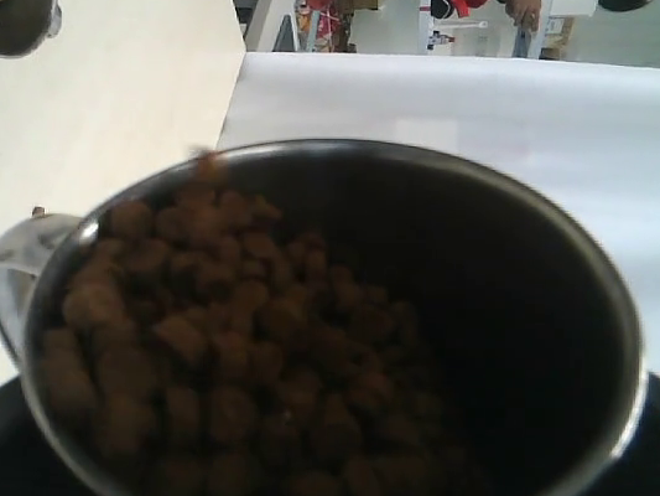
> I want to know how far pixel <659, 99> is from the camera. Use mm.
Close to 701 mm.
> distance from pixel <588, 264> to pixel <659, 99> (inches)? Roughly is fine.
approx 28 in
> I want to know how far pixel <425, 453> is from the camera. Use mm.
It's about 72 mm away.
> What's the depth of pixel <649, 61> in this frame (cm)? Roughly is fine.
Roughly 373 cm from the viewpoint.
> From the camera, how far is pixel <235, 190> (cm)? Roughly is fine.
Around 13 cm.
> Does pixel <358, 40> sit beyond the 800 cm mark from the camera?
no
